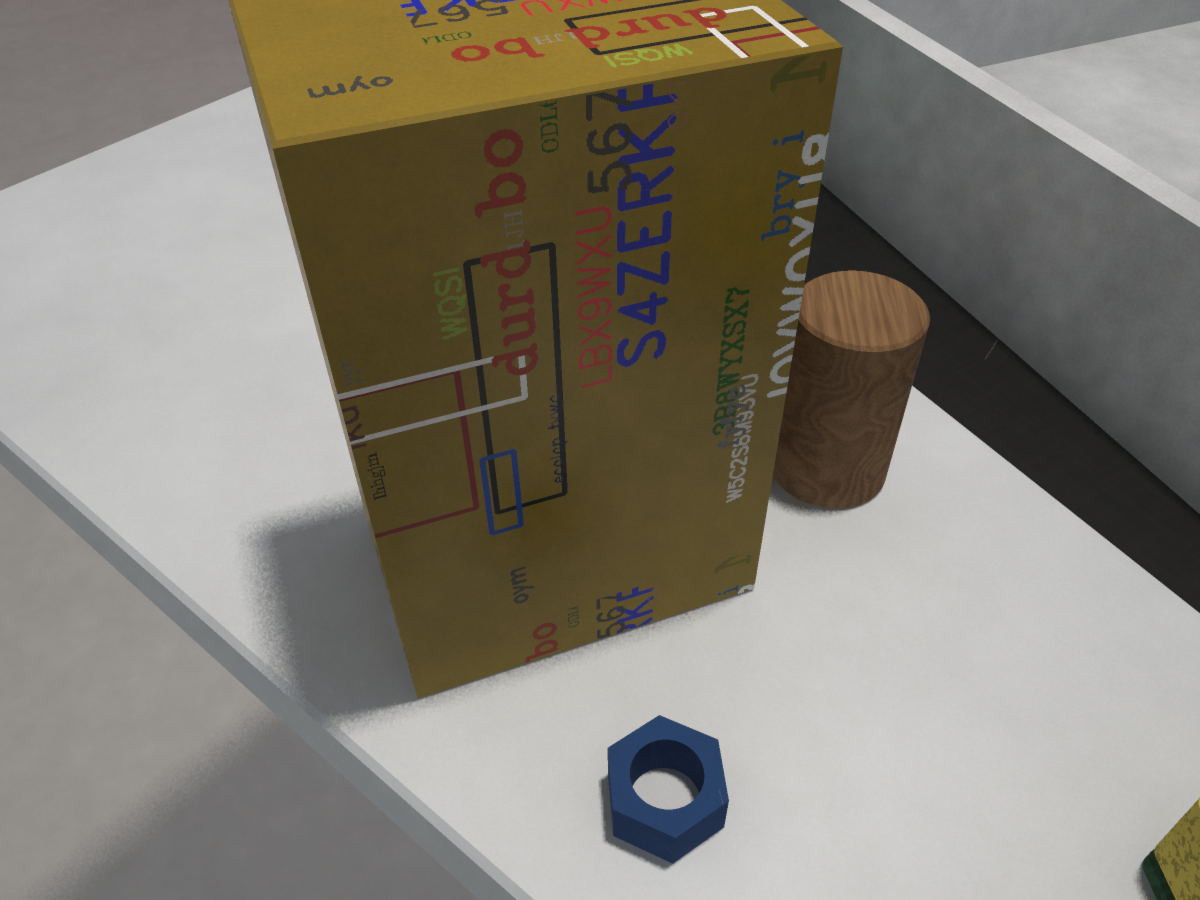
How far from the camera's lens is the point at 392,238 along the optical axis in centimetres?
16.0

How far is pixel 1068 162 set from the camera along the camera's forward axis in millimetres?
300

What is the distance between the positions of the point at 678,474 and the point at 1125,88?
1.310 ft

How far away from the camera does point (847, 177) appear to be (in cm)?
41.0

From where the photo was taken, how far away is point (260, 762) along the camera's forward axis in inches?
48.05

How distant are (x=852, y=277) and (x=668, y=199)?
0.114 m

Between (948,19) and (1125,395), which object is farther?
(948,19)

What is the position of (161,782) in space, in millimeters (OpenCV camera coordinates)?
(-537, 407, 1203)

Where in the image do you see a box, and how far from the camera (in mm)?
(549,293), 179 mm

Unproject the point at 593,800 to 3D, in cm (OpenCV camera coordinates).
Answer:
(-0.2, 8.2, 23.1)

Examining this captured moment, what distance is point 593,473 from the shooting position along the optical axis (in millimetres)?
217

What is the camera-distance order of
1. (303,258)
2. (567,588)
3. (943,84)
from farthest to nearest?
(943,84) → (567,588) → (303,258)

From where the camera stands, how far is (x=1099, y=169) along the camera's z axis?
0.290 m

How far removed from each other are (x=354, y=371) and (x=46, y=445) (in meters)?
0.197

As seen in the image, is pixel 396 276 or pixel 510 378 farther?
pixel 510 378

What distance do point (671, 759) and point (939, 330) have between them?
19.9cm

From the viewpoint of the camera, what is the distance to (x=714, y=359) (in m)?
0.207

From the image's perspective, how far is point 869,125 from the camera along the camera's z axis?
1.268ft
